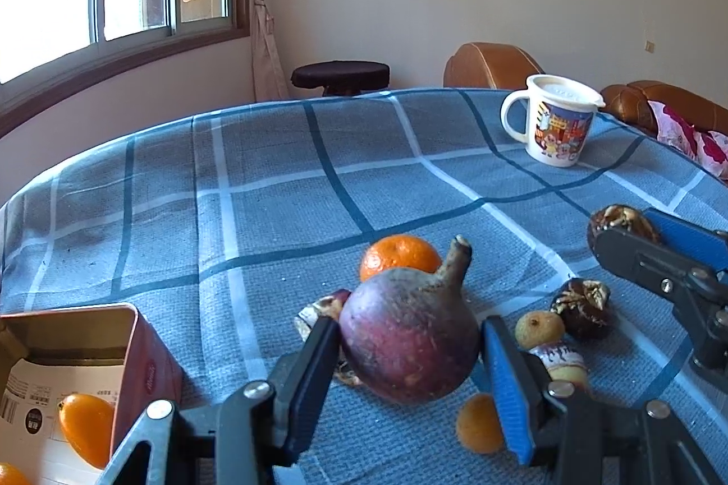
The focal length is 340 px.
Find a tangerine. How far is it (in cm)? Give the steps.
Location: (395, 250)
Edges: (362, 260), (435, 251)
Apparent size = sqrt((435 - 362)^2 + (260 - 251)^2) = 74 px
Real size ≈ 4.2 cm
Depth = focal length * real size / apparent size = 340 * 4.2 / 74 = 19.3 cm
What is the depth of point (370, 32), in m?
2.079
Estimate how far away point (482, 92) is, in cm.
45.0
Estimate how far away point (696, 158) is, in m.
1.659
